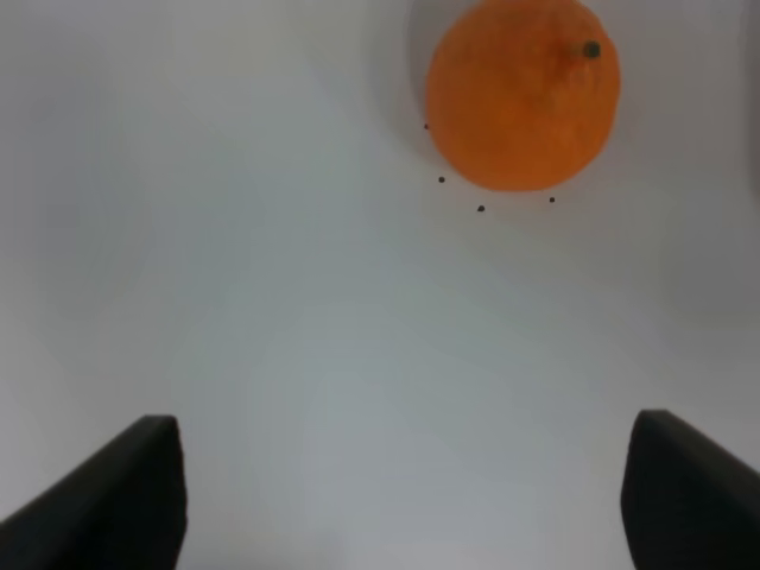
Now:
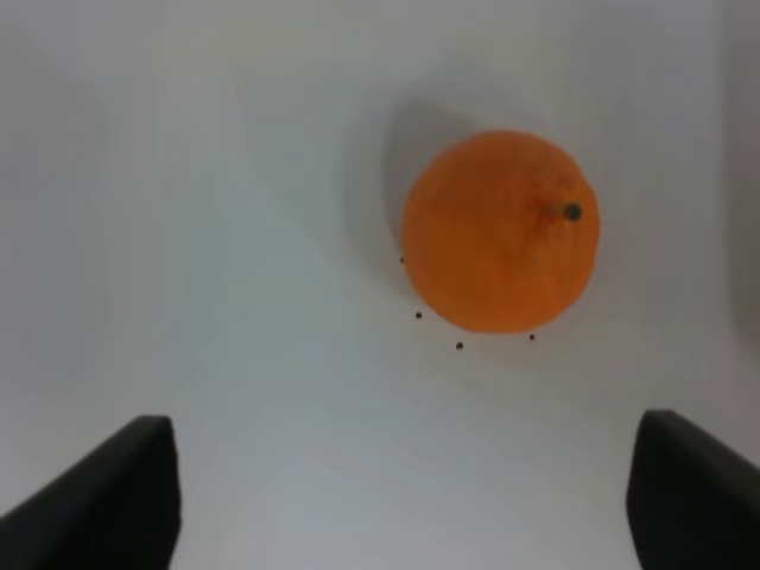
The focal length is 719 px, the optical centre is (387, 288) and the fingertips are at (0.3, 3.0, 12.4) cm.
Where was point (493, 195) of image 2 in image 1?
[515, 43]
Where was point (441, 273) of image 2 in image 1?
[464, 128]
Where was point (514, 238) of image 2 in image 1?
[535, 85]
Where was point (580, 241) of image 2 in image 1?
[600, 87]
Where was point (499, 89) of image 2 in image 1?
out of view
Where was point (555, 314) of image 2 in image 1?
[575, 170]
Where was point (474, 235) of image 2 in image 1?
[496, 85]
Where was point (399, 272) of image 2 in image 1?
[423, 137]
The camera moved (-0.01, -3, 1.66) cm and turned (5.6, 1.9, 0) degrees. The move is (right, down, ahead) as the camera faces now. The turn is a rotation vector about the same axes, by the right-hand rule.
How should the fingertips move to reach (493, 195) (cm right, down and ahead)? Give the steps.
In image 1: (515, 43)
Lens distortion: small
With the camera's turn undone = (515, 43) rotated by (-5.6, -1.9, 0) degrees = (487, 120)
Disparity in y = 120 − 195 = -75 px
Pixels from centre = 120 − 288 = -168 px
Depth = (focal length × move down − pixels from centre × move ahead) ÷ disparity = (719 × (-3) − (-168) × 1.66) ÷ (-75) = (-2157 − (-278.88)) ÷ (-75) = -1878.12 ÷ (-75) = 25.0 cm
Right of the camera = (x − centre x) × depth ÷ focal length = (493 − 387) × 25.0 ÷ 719 = 3.7 cm
Down from the camera = (y − centre y) × depth ÷ focal length = (195 − 288) × 25.0 ÷ 719 = -3.2 cm
From the fingertips = (right, down, depth) − fingertips = (3.7, -3.2, 25.0) − (0.3, 3.0, 12.4) = (3.4, -6.2, 12.6) cm
Would closing now pinch that exact spot? no
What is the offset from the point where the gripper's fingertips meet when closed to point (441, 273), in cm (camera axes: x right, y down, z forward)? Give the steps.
In image 1: (464, 128)
Lens distortion: small
With the camera's turn undone = (464, 128) rotated by (-5.6, -1.9, 0) degrees = (439, 201)
Disparity in y = 201 − 273 = -72 px
Pixels from centre = 201 − 288 = -87 px
Depth = (focal length × move down − pixels from centre × move ahead) ÷ disparity = (719 × (-3) − (-87) × 1.66) ÷ (-72) = (-2157 − (-144.42)) ÷ (-72) = -2012.58 ÷ (-72) = 28.0 cm
Right of the camera = (x − centre x) × depth ÷ focal length = (441 − 387) × 28.0 ÷ 719 = 2.1 cm
Down from the camera = (y − centre y) × depth ÷ focal length = (273 − 288) × 28.0 ÷ 719 = -0.6 cm
From the fingertips = (right, down, depth) − fingertips = (2.1, -0.6, 28.0) − (0.3, 3.0, 12.4) = (1.8, -3.6, 15.6) cm
Would closing now pinch that exact spot? no
